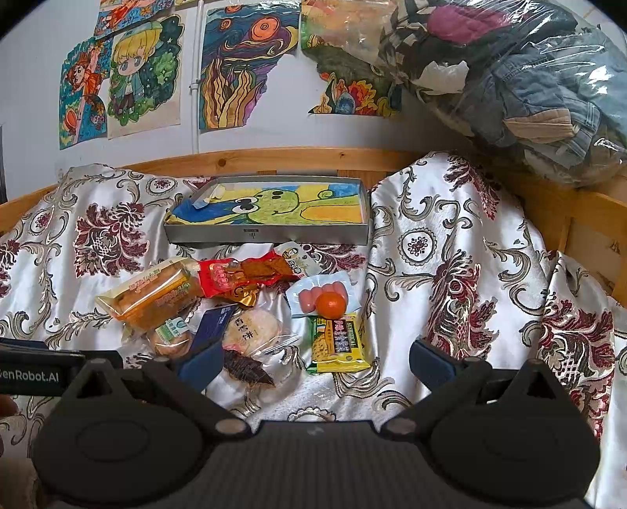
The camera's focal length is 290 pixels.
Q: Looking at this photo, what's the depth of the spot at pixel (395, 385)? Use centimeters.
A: 24.7 cm.
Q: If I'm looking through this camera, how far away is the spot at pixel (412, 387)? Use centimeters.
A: 24.1 cm.
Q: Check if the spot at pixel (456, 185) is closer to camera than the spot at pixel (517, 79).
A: No.
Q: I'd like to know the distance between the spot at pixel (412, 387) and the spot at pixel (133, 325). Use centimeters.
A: 31.3 cm.
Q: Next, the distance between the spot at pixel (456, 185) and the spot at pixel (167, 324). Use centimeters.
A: 47.5 cm.
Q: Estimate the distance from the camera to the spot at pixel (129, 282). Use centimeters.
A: 30.7 cm.
